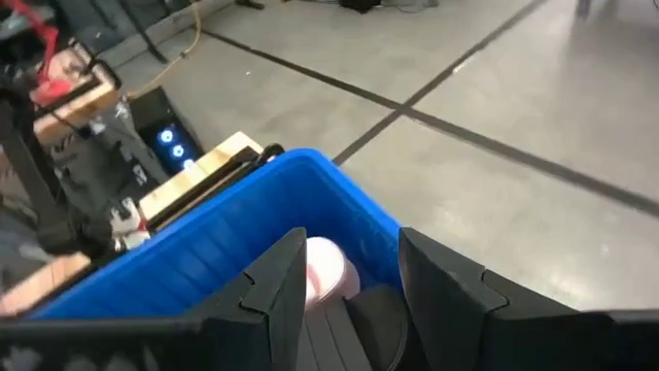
camera range to the spot at [357, 246] = 0.49 m
the spot at [80, 122] distance from lens = 1.42 m
the spot at [357, 246]–the spot at [518, 88] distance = 1.99 m
nearer the camera, the spot at [518, 88] or the spot at [355, 91] = The spot at [518, 88]
